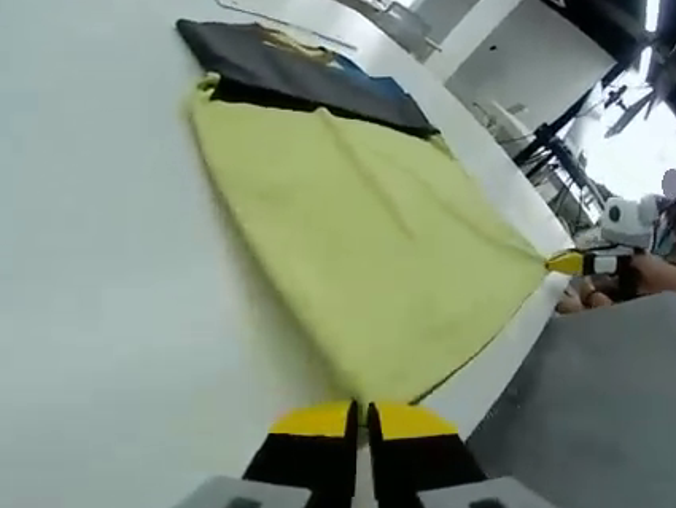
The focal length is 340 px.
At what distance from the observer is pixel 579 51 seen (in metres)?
3.23

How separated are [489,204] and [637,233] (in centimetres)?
22.2

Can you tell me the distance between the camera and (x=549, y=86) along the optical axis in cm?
368.3

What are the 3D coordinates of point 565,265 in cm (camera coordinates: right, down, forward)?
(29.0, 1.3, 35.8)

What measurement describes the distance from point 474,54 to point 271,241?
5.52m

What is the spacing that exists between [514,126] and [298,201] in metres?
2.33

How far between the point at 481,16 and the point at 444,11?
483 millimetres

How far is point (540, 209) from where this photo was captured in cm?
65.0

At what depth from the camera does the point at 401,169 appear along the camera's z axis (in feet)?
0.98

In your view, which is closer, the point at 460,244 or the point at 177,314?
the point at 177,314

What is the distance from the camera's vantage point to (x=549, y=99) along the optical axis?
12.265ft

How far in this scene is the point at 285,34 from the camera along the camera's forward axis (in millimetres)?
394

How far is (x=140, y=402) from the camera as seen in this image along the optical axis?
99mm

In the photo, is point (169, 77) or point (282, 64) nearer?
point (169, 77)

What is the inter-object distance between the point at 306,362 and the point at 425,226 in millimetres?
157

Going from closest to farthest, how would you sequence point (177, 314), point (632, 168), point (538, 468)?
point (177, 314) → point (538, 468) → point (632, 168)

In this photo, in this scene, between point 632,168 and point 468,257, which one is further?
point 632,168

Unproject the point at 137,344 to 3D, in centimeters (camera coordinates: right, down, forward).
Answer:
(-7.9, 3.5, 11.1)

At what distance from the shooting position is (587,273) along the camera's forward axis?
343 millimetres

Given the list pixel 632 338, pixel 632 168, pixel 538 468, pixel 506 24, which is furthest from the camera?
pixel 506 24

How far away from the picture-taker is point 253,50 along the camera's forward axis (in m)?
0.30

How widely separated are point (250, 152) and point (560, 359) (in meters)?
0.33

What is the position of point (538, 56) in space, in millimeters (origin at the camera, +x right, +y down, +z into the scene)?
(2872, -2926, 3638)
